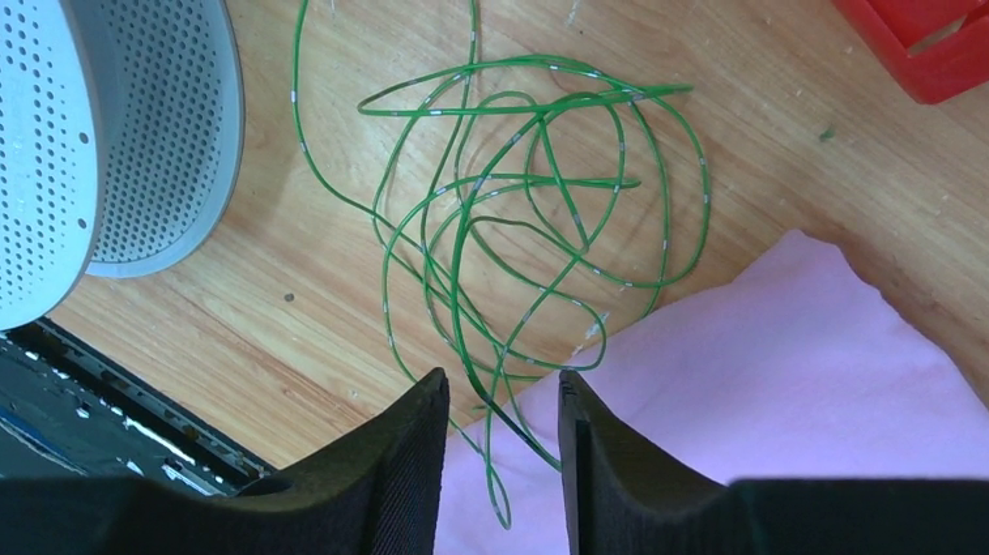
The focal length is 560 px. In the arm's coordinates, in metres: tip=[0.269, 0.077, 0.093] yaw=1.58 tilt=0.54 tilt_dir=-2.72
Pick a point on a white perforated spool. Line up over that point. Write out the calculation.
White perforated spool: at (38, 146)
Going straight down, the gripper lands at: (562, 284)
Offset right in the image ≈ -0.157 m
Offset up in the image ≈ 0.056 m
Image right, in the arm's axes = (cos(yaw), sin(yaw)) = (cos(1.58), sin(1.58)) = (-0.009, 1.000)
Image up, in the arm's axes = (-sin(yaw), cos(yaw)) = (-1.000, -0.009)
Move = offset right × image right + offset up × image up = -0.157 × (-0.009, 1.000) + 0.056 × (-1.000, -0.009) = (-0.055, -0.158) m
Goal = tip + move = (0.269, 0.077) + (-0.055, -0.158) = (0.214, -0.081) m
Distance to move = √((-0.055)² + (-0.158)²) = 0.167 m
Lined up before moving (within 0.02 m)? 0.167 ≥ 0.02, so no
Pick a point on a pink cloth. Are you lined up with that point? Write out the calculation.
Pink cloth: at (774, 378)
Going straight down, the gripper lands at: (562, 284)
Offset right in the image ≈ 0.076 m
Offset up in the image ≈ -0.014 m
Image right, in the arm's axes = (cos(yaw), sin(yaw)) = (cos(1.58), sin(1.58)) = (-0.009, 1.000)
Image up, in the arm's axes = (-sin(yaw), cos(yaw)) = (-1.000, -0.009)
Move = offset right × image right + offset up × image up = 0.076 × (-0.009, 1.000) + (-0.014) × (-1.000, -0.009) = (0.013, 0.076) m
Goal = tip + move = (0.269, 0.077) + (0.013, 0.076) = (0.282, 0.153) m
Distance to move = √(0.013² + 0.076²) = 0.077 m
Lined up (within 0.02 m)? 0.077 ≥ 0.02, so no
